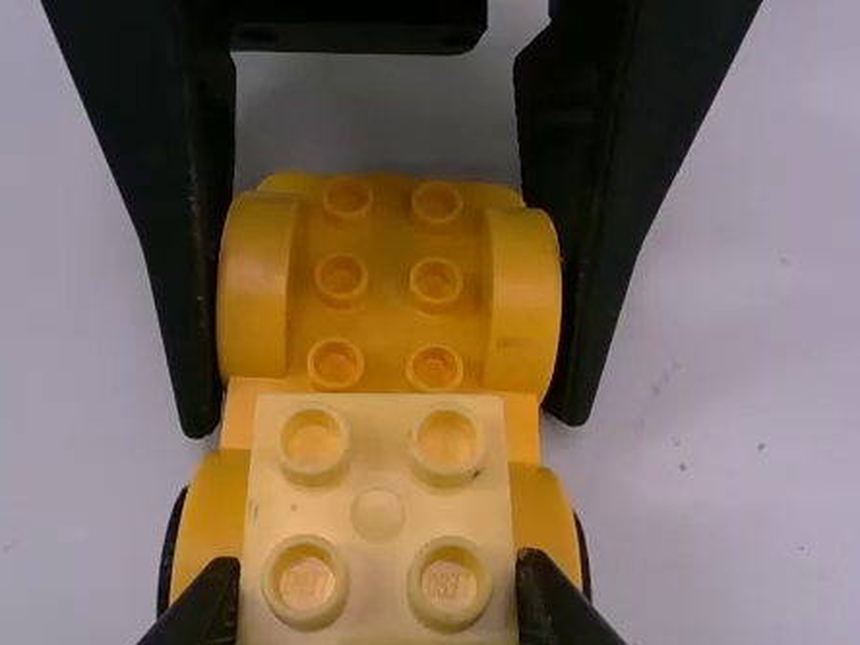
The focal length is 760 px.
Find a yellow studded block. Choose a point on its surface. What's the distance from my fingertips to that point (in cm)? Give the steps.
Where the fingertips would meet: pixel (375, 597), depth ≈ 9.5 cm
Yellow studded block: pixel (378, 638), depth ≈ 8.5 cm
Forward = object depth - fingertip depth = 8.5 - 9.5 = -1.0 cm
Right of the fingertips ≈ 0.0 cm
Down from the fingertips ≈ 0.1 cm
Straight-line distance = √(forward² + right² + down²) = √((-1.0)² + 0.0² + 0.1²) = 1.0 cm
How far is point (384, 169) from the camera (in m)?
0.172
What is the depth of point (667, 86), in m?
0.106
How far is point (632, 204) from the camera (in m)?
0.114
